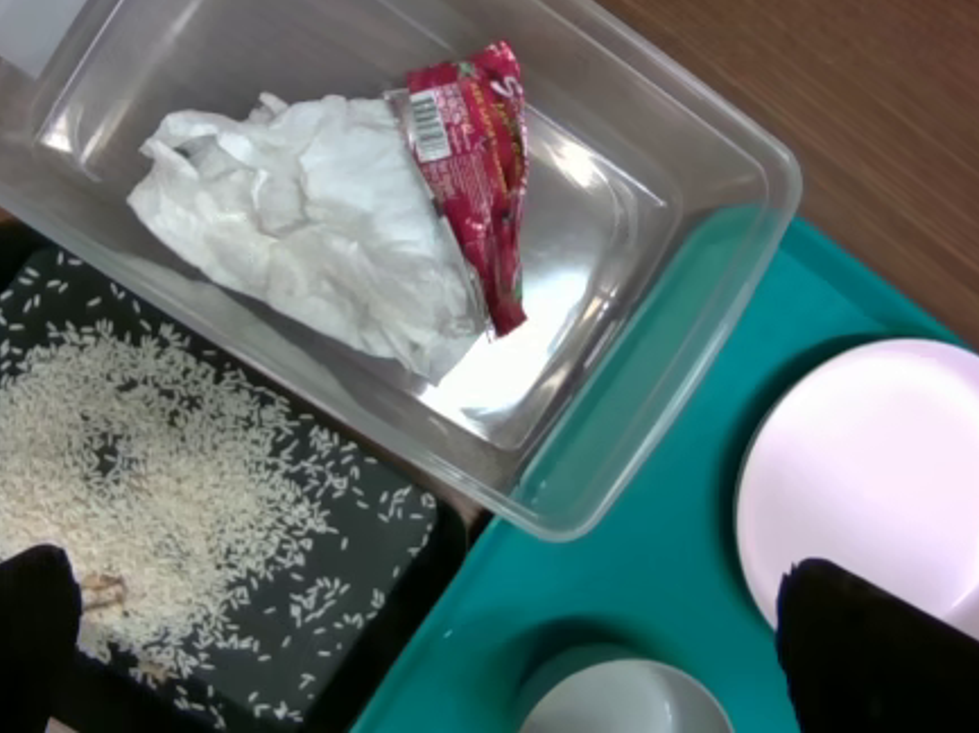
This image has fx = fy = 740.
1. Approach-axis distance from fingertips to the teal tray at pixel x=638, y=587, please. Measure in metres. Use a full sentence.
Only counting the approach direction, the teal tray at pixel x=638, y=587 is forward of the fingertip plane by 0.228 meters.
2. Approach-axis distance from fingertips to the pink plate at pixel x=898, y=473, please. Measure in metres. Use a full sentence.
Only counting the approach direction, the pink plate at pixel x=898, y=473 is forward of the fingertip plane by 0.262 meters.
3. how far is the pink plate at pixel x=898, y=473 off the gripper centerline, left or right? Measure in metres. Use a full sentence.
Seen from the wrist camera, the pink plate at pixel x=898, y=473 is offset from the fingertips by 0.261 meters to the right.
4. am i left of the teal tray at pixel x=638, y=587
True or false?
True
